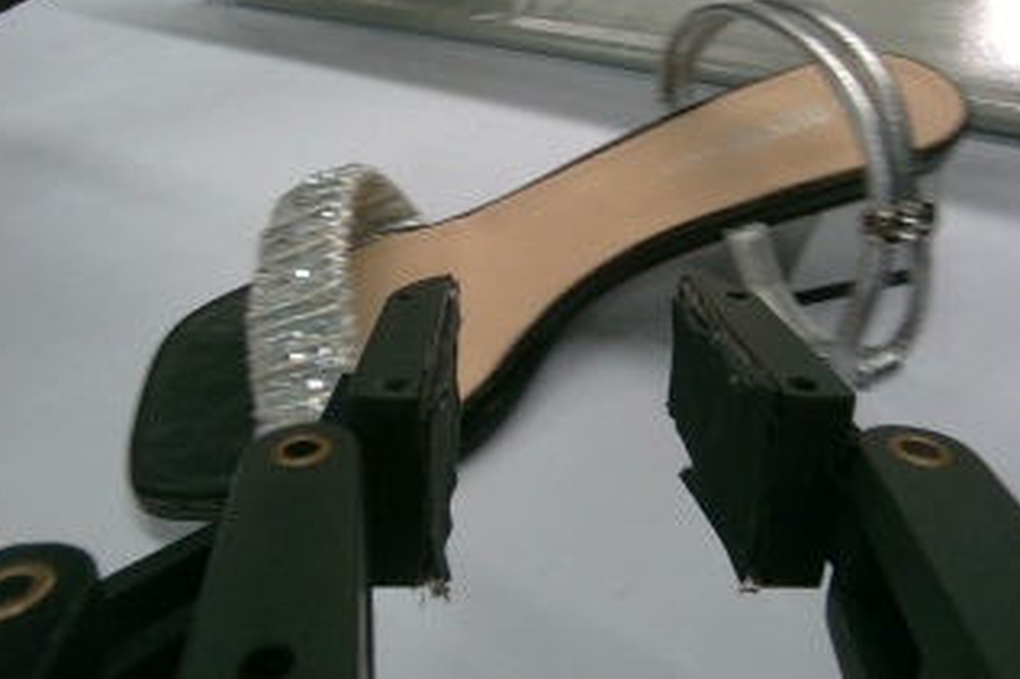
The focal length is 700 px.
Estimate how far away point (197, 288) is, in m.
0.26
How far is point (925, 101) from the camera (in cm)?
18.5
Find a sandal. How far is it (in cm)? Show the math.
Pixel: (751, 156)
Edges: (137, 421), (941, 76)
Size in pixels = √((941 - 137)² + (421 - 76)²) = 875 px
Actual size ≈ 24.2 cm
Distance = focal length · actual size / size in pixels = 700 · 24.2 / 875 = 19.4 cm
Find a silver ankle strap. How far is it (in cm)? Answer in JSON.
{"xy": [899, 217], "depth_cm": 13.9}
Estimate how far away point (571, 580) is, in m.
0.17
